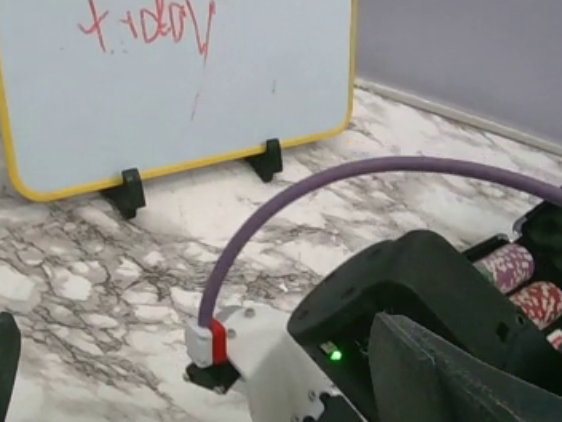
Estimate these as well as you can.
point (264,246) distance to camera: 54.4 centimetres
distance from camera to point (361,111): 73.3 centimetres
point (277,163) range from camera: 58.0 centimetres
point (423,146) compared to point (168,170), nearer: point (168,170)
direct distance point (264,246)–point (361,111): 26.0 centimetres
point (451,11) z-depth: 72.7 centimetres
camera depth of point (198,187): 55.3 centimetres
line length point (451,11) to point (277,163): 29.9 centimetres
